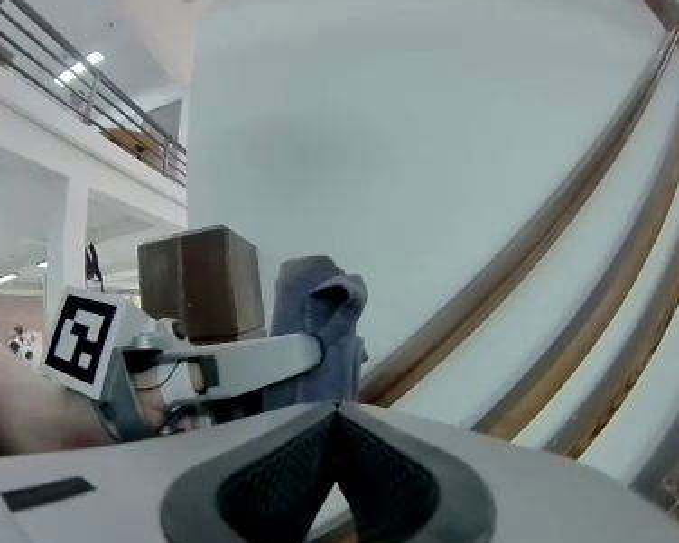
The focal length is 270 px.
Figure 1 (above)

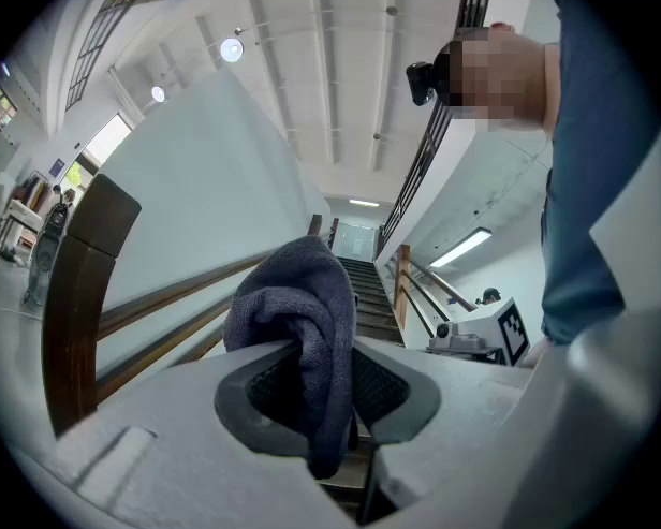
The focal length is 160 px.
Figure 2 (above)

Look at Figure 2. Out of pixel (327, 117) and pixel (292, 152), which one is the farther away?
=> Pixel (327, 117).
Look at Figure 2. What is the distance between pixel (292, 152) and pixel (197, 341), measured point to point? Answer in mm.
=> 1625 mm.
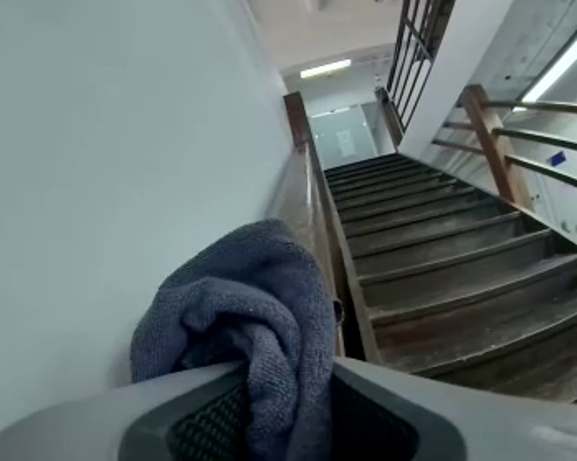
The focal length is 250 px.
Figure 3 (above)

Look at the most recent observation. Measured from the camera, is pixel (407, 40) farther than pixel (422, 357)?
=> Yes.
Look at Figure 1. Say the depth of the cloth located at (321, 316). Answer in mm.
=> 186 mm.
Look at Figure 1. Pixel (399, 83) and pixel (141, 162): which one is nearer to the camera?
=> Pixel (399, 83).
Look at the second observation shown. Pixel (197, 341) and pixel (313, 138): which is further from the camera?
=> Pixel (313, 138).
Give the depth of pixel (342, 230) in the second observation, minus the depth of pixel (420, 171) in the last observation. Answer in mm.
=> 4166 mm.
